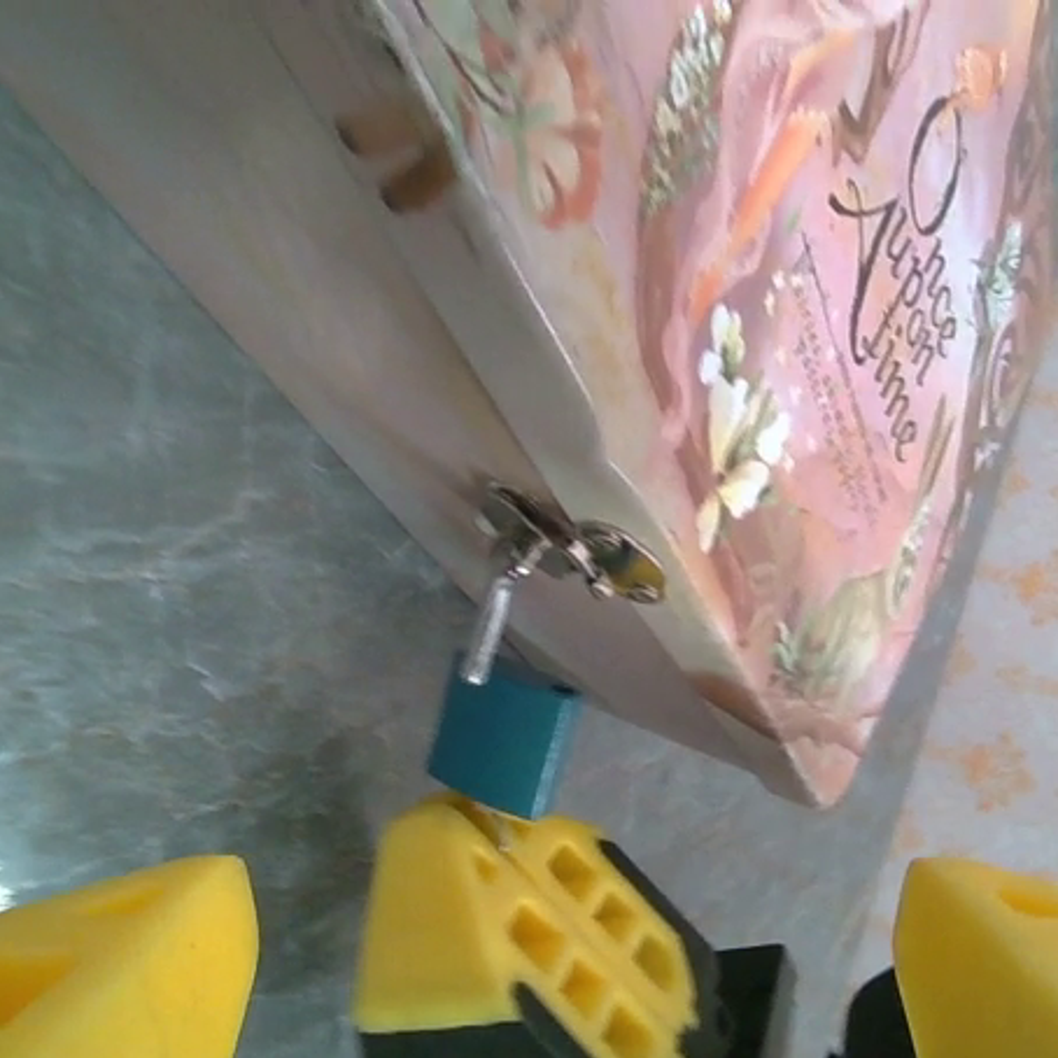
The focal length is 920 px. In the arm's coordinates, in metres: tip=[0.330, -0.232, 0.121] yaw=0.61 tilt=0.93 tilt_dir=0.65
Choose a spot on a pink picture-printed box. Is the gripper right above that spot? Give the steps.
Pink picture-printed box: at (772, 208)
Where the gripper would land: (62, 620)
Offset right in the image ≈ 0.081 m
Offset up in the image ≈ 0.062 m
Image right, in the arm's axes = (cos(yaw), sin(yaw)) = (cos(0.61), sin(0.61)) = (0.820, 0.573)
Image up, in the arm's axes = (-sin(yaw), cos(yaw)) = (-0.573, 0.820)
Move = offset right × image right + offset up × image up = 0.081 × (0.820, 0.573) + 0.062 × (-0.573, 0.820) = (0.031, 0.097) m
Goal = tip + move = (0.330, -0.232) + (0.031, 0.097) = (0.361, -0.135) m
Length of the move = √(0.031² + 0.097²) = 0.102 m
Lined up (within 0.02 m)? 0.102 ≥ 0.02, so no
